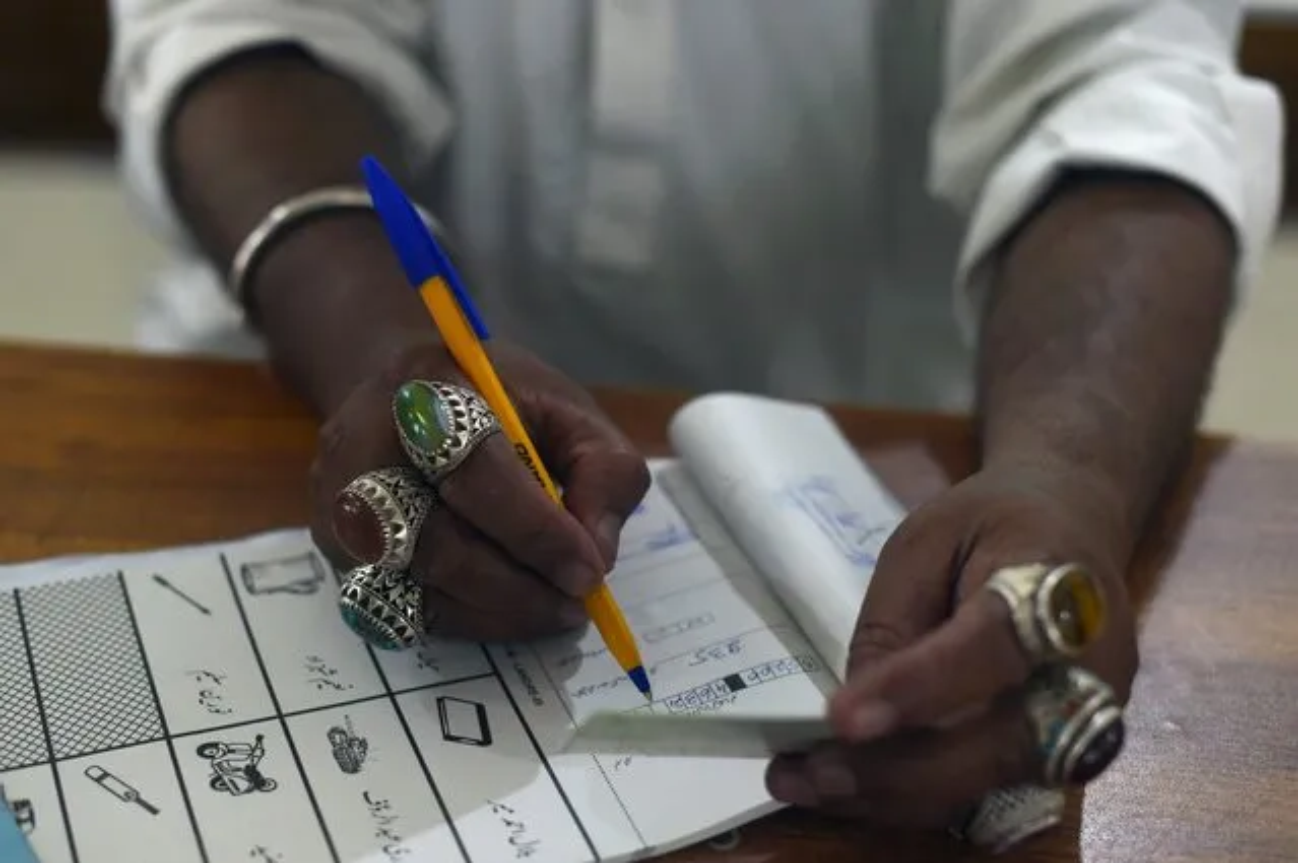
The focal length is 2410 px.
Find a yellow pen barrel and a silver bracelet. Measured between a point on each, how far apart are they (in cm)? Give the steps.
Yellow pen barrel: pixel (525, 449), depth ≈ 54.0 cm
Silver bracelet: pixel (289, 220), depth ≈ 66.6 cm
Gap across the image ≈ 9.5 cm
Depth gap = 66.6 − 54.0 = 12.6 cm
Total distance = √(gap across the image² + depth gap²) = √(9.5² + 12.6²) = 15.8 cm
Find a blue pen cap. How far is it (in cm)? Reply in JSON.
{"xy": [415, 240], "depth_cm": 54.8}
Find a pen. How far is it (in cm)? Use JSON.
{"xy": [484, 374], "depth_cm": 55.0}
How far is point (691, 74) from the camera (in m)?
0.747
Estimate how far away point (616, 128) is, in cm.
75.2
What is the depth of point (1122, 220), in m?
0.640
